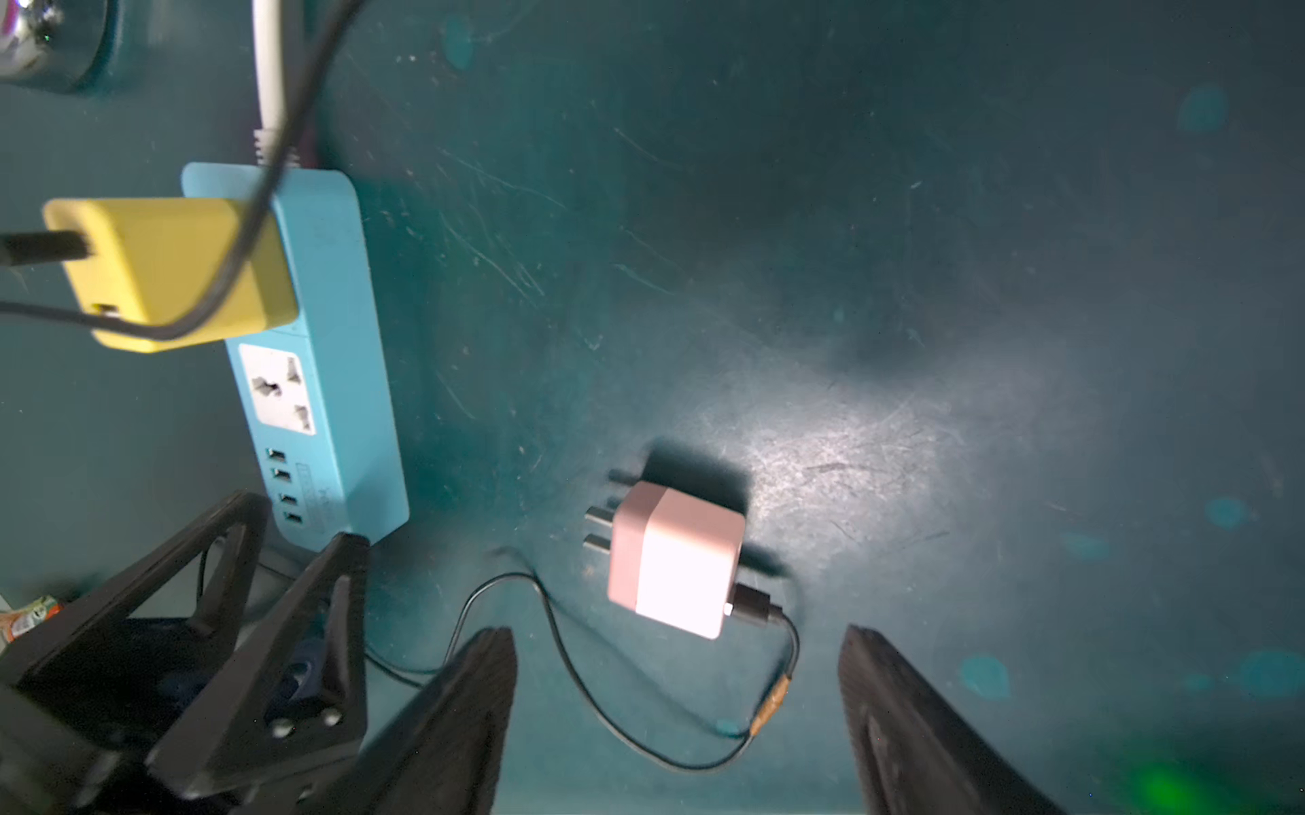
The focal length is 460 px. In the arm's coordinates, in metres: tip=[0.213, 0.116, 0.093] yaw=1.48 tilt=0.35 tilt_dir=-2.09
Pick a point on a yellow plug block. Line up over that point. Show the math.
Yellow plug block: pixel (156, 242)
Going straight down, the gripper lands at: (739, 468)
Gap right in the image: about -0.169 m
Gap up in the image: about 0.076 m
Image right, in the arm's axes = (cos(yaw), sin(yaw)) = (cos(1.48), sin(1.48)) = (0.091, 0.996)
Image up, in the arm's axes = (-sin(yaw), cos(yaw)) = (-0.996, 0.091)
Move = gap right * image right + gap up * image up = -0.169 * (0.091, 0.996) + 0.076 * (-0.996, 0.091) = (-0.091, -0.161) m
Goal = tip + move = (0.213, 0.116) + (-0.091, -0.161) = (0.122, -0.045) m
Length of the move = sqrt((-0.091)^2 + (-0.161)^2) = 0.185 m
Lined up before moving (within 0.02 m)? 0.185 >= 0.02, so no
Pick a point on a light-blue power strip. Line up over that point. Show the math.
Light-blue power strip: pixel (310, 369)
Going straight down, the gripper lands at: (739, 468)
Gap right in the image: about -0.168 m
Gap up in the image: about 0.031 m
Image right, in the arm's axes = (cos(yaw), sin(yaw)) = (cos(1.48), sin(1.48)) = (0.091, 0.996)
Image up, in the arm's axes = (-sin(yaw), cos(yaw)) = (-0.996, 0.091)
Move = gap right * image right + gap up * image up = -0.168 * (0.091, 0.996) + 0.031 * (-0.996, 0.091) = (-0.046, -0.165) m
Goal = tip + move = (0.213, 0.116) + (-0.046, -0.165) = (0.167, -0.049) m
Length of the move = sqrt((-0.046)^2 + (-0.165)^2) = 0.171 m
Lined up before moving (within 0.02 m)? 0.171 >= 0.02, so no
